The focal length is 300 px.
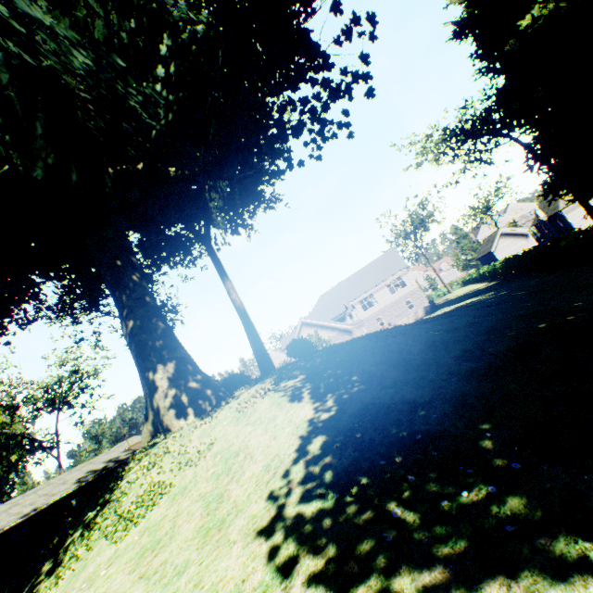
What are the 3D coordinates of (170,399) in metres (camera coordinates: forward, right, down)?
(12.20, -5.17, 4.25)

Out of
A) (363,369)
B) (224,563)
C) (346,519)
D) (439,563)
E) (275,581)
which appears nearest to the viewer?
(439,563)

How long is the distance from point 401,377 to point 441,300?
40516 millimetres

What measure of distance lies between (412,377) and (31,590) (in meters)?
11.2

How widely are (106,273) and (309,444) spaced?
1207 cm

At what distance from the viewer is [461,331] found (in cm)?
910

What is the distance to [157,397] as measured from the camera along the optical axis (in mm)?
12211

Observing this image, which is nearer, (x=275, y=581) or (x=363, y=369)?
(x=275, y=581)

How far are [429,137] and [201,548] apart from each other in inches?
1332

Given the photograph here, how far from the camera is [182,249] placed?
92.6 ft

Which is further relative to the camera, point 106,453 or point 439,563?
point 106,453

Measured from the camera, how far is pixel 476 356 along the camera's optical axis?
679 centimetres

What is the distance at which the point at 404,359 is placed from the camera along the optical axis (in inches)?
336

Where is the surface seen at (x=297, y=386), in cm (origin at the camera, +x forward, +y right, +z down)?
(962, 5, 293)

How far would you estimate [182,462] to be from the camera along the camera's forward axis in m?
8.46

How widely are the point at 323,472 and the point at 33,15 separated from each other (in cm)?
1111

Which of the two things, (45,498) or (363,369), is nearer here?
(363,369)

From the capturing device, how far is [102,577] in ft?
17.6

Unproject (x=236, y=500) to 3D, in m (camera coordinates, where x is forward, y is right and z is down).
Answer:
(5.53, -1.11, 3.81)

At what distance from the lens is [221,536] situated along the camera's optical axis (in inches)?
183

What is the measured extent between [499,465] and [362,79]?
46.7ft

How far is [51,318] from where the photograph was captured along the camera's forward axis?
24625 mm

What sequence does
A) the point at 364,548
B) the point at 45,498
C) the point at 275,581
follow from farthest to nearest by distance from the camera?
the point at 45,498 > the point at 275,581 > the point at 364,548
